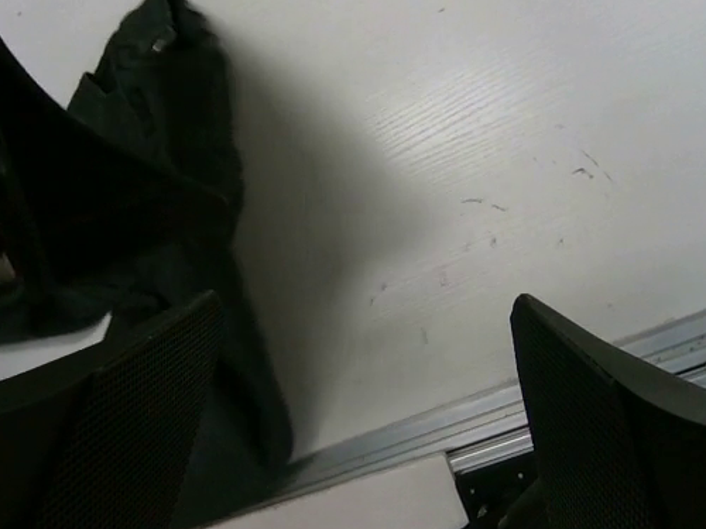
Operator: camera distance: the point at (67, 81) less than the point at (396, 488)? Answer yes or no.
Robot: No.
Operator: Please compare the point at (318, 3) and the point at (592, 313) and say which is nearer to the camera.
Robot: The point at (592, 313).
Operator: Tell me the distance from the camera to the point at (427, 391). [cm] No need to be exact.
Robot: 45 centimeters.
